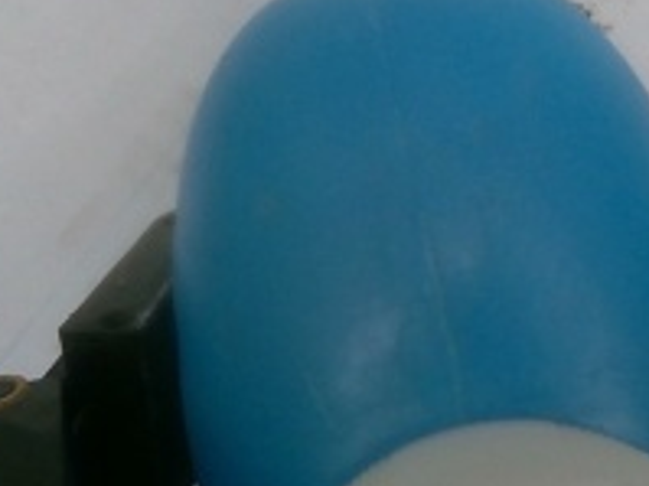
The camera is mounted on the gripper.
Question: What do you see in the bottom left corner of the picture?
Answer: There's a dark, angular part there with a small brassy ring on it, possibly a piece of the gripper.

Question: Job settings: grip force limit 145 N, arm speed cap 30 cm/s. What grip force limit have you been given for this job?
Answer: 145 N

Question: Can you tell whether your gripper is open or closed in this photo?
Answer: No, too little of the gripper can be seen to tell whether it's open or closed.

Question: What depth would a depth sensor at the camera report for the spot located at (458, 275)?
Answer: Approx. 66 mm

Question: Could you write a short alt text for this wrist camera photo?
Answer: Close-up of a smooth, rounded blue object with a pale curved area at its lower edge, beside a dark angular part against a light background.

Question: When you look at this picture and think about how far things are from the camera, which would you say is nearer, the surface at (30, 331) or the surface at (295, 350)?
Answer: The surface at (295, 350)

